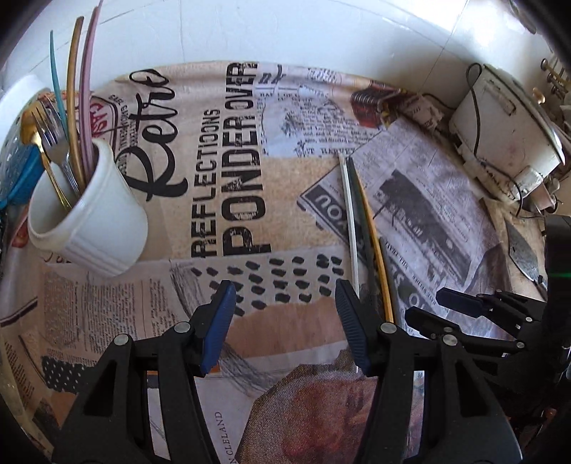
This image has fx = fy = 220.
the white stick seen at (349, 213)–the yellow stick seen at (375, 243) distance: 39 millimeters.
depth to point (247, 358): 147 millimeters.
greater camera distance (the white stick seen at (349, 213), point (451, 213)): Point (451, 213).
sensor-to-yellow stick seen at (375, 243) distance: 202 millimeters.
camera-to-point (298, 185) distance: 222 millimeters.
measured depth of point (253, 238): 190 millimeters.
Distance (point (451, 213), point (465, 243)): 48 millimeters.
